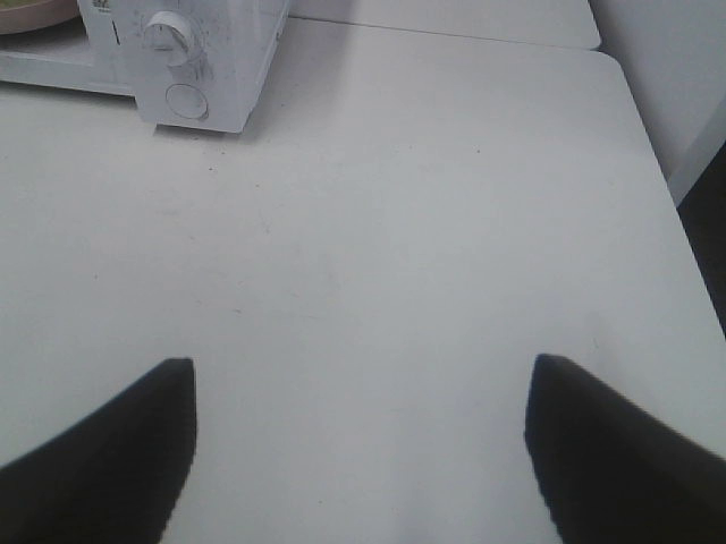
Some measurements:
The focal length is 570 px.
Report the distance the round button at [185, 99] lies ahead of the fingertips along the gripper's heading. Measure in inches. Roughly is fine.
Approximately 16in.
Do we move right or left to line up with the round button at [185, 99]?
Left.
